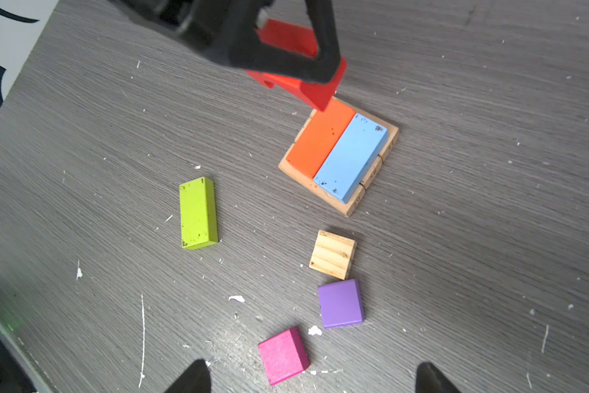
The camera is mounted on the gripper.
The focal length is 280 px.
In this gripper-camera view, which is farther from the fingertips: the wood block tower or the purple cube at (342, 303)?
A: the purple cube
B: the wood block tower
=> B
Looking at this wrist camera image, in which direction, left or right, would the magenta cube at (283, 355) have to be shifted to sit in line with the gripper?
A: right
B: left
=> A
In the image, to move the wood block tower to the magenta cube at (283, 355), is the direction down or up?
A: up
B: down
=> B
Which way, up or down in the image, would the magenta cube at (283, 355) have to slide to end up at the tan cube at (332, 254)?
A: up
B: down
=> A
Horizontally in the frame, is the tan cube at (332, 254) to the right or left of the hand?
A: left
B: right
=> B
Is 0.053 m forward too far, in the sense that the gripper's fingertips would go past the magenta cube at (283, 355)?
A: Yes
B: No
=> B
